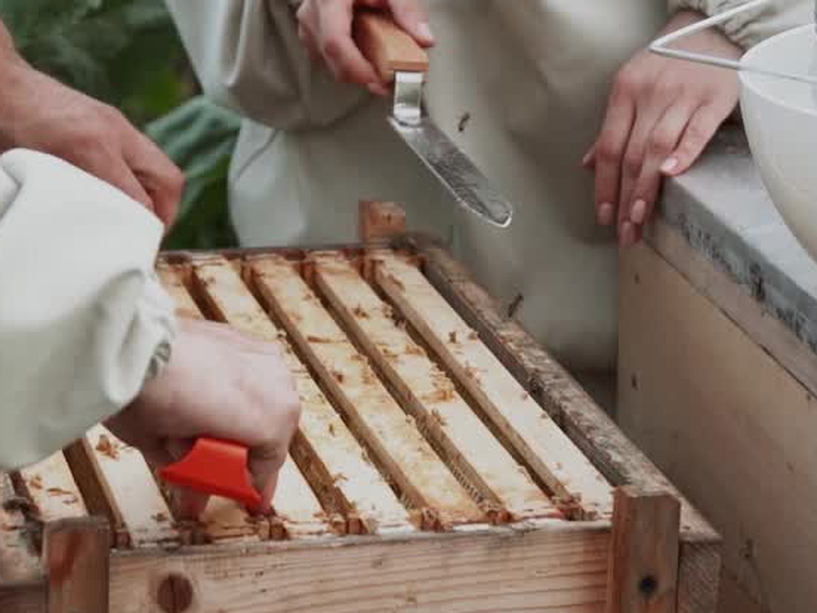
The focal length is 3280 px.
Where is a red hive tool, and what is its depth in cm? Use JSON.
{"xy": [215, 471], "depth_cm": 193.0}
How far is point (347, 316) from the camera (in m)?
2.362
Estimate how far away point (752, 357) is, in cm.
225.5
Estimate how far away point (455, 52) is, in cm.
255.2
